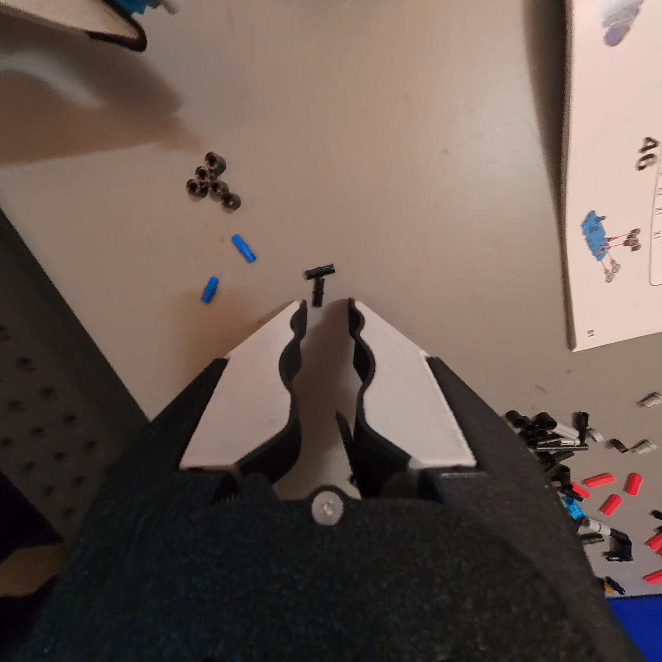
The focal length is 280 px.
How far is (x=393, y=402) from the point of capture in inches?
3.07

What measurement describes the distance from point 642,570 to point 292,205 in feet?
1.183

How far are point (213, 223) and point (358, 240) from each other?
7.8 centimetres

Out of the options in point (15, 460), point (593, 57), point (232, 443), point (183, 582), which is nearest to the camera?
point (183, 582)

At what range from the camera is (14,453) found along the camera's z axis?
183 millimetres

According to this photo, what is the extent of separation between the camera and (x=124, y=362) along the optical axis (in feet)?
0.606

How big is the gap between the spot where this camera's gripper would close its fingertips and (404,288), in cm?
4.2

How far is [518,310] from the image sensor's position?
0.153 m

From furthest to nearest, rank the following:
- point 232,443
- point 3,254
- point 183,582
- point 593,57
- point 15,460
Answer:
point 15,460 > point 3,254 > point 593,57 > point 232,443 > point 183,582

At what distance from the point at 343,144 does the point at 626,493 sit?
0.282m

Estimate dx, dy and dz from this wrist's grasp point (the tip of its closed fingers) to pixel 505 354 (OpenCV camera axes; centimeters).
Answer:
(10.3, 2.9, 1.0)

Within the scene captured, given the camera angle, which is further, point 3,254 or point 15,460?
point 15,460

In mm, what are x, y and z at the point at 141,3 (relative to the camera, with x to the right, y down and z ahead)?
(-53, -92, 78)

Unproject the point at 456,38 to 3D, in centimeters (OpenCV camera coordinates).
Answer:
(5.3, -12.3, 11.6)

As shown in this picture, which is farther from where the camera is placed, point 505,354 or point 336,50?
point 505,354

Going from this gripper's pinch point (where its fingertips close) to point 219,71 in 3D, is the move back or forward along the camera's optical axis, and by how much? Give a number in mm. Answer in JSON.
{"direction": "back", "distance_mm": 25}

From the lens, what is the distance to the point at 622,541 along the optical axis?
0.197 meters

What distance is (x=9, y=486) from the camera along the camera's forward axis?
214 mm

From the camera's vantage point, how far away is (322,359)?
0.173 meters

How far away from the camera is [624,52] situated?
105 millimetres

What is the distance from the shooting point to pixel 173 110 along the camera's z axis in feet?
0.437

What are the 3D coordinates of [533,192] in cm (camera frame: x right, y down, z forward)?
(9.7, -6.7, 13.3)

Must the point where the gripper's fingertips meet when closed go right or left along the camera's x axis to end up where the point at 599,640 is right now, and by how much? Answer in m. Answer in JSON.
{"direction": "right", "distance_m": 0.040}

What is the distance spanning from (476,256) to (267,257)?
112mm

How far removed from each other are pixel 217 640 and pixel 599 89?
0.197 meters

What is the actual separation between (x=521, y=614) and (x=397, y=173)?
0.151 metres

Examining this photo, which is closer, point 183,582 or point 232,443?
point 183,582
